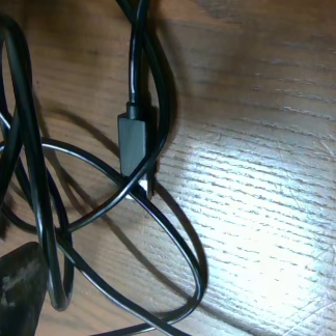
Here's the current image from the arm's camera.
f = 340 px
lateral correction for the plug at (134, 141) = Left
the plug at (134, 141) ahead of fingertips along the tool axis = 5.4 cm
